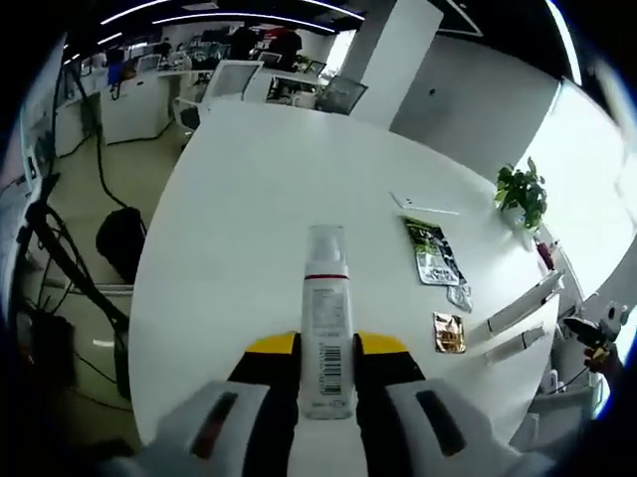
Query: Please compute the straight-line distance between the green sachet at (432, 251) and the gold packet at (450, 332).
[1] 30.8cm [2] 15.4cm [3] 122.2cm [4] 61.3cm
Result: [2] 15.4cm
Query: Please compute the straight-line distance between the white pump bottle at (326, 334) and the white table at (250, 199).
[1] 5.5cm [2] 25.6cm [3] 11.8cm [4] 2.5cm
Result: [2] 25.6cm
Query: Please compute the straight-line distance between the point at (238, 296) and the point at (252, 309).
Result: 2.0cm.
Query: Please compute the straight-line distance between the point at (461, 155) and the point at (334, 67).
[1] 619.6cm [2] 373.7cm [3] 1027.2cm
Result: [2] 373.7cm
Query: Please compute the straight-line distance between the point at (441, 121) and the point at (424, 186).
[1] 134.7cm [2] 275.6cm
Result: [2] 275.6cm
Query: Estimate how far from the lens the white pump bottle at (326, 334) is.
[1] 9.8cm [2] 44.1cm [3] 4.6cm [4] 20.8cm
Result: [1] 9.8cm
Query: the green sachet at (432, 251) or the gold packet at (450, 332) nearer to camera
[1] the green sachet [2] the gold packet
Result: [2] the gold packet
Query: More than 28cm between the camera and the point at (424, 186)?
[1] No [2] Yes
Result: [2] Yes
